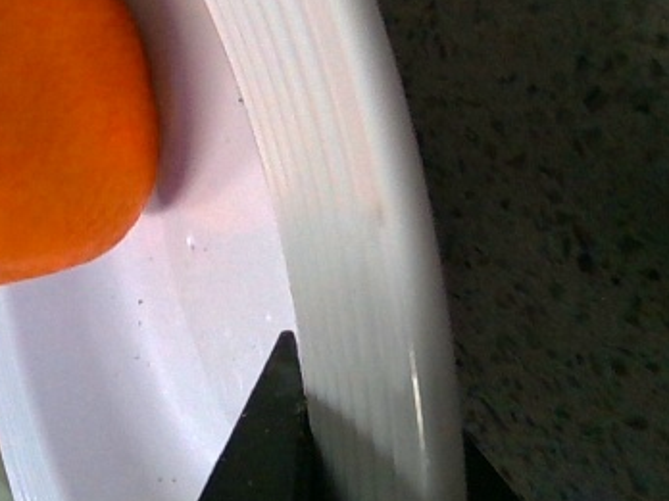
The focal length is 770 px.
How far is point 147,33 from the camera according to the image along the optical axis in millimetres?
143

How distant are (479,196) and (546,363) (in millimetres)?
26

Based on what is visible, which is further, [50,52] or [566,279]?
[50,52]

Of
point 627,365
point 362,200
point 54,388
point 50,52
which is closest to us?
point 362,200

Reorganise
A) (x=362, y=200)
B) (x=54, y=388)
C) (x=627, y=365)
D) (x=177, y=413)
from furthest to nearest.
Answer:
1. (x=54, y=388)
2. (x=177, y=413)
3. (x=627, y=365)
4. (x=362, y=200)

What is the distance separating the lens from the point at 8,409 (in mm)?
217

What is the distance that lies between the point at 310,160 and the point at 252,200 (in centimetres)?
6.7

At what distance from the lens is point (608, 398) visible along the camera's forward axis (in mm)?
108

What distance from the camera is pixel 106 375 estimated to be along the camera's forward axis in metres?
0.202

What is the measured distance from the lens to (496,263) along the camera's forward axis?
0.115 meters

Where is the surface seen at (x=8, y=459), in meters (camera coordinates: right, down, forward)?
(-0.095, 0.061, 0.220)

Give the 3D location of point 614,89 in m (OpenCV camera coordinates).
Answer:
(0.032, -0.019, 0.091)

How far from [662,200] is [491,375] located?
0.143ft

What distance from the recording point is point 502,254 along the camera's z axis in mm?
113

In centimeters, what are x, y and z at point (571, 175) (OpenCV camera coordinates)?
(2.9, -1.0, 9.9)

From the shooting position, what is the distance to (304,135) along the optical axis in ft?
0.224

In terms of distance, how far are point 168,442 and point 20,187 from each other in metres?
0.085

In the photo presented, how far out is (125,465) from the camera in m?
0.192

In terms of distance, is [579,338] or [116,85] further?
[116,85]

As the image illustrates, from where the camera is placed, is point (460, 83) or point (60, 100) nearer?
point (460, 83)

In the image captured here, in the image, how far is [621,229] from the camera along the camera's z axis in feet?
0.318

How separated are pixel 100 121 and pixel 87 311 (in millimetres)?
85

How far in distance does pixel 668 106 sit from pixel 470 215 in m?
0.035
